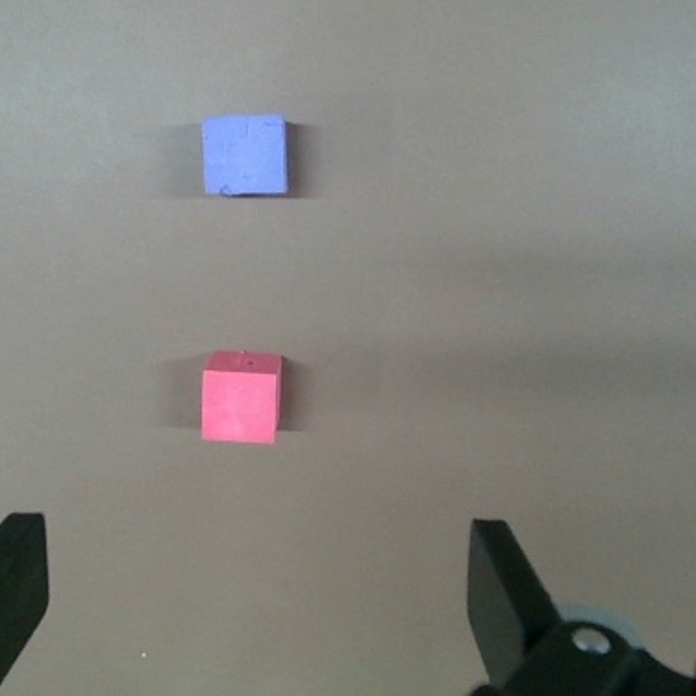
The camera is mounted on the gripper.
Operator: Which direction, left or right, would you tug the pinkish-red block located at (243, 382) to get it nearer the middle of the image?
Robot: Right.
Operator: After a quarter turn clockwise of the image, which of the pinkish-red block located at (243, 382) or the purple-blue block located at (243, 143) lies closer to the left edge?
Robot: The pinkish-red block.
